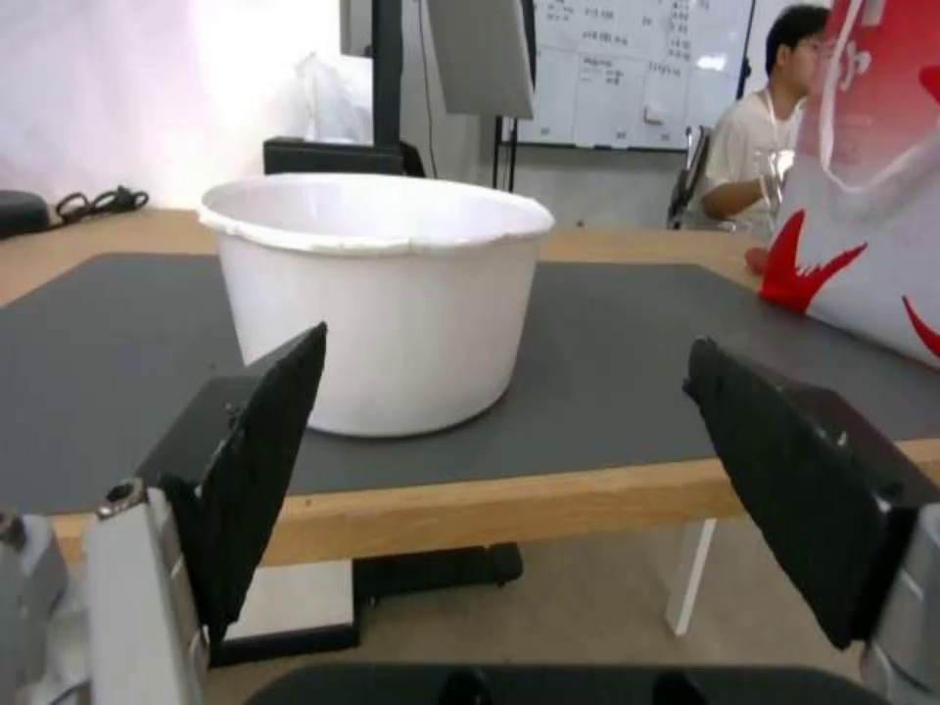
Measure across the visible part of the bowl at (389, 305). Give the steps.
Real size ≈ 18.4 cm
Edges: (230, 305), (527, 305)
Size in pixels = 527 − 230 = 297 px
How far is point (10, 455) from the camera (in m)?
0.25
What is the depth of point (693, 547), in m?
1.19
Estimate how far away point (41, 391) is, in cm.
30.1
